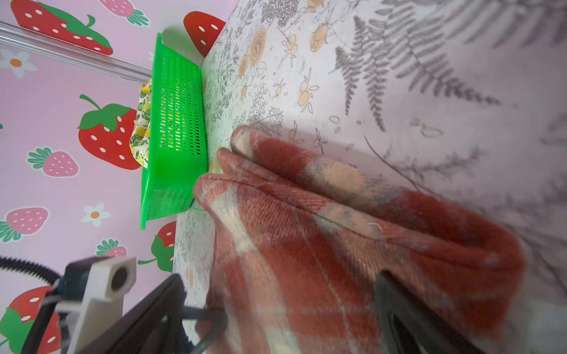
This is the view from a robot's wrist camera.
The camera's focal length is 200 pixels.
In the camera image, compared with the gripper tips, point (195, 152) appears higher.
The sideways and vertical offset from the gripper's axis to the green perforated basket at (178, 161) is 16.9 cm left and 4.9 cm down.
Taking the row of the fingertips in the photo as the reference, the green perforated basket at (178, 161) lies above it.
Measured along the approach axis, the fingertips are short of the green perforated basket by 25.1 cm.
